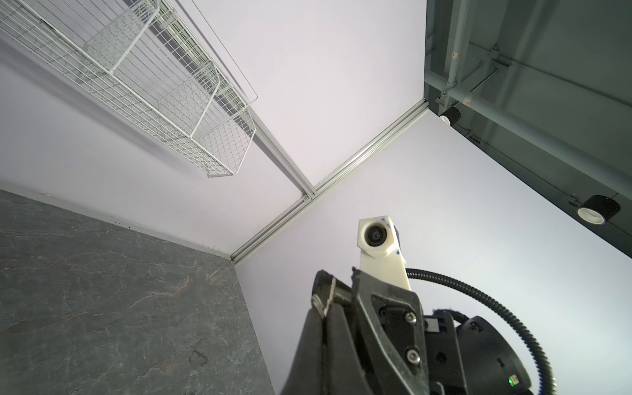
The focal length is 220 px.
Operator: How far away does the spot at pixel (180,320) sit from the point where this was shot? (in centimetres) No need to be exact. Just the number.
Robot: 50
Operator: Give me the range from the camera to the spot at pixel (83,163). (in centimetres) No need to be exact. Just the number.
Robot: 43
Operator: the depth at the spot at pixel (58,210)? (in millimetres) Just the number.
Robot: 418
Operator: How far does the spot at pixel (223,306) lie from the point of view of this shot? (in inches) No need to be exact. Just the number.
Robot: 25
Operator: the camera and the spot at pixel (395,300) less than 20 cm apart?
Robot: yes
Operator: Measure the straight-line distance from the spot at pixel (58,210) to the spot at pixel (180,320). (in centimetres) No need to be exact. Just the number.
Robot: 31
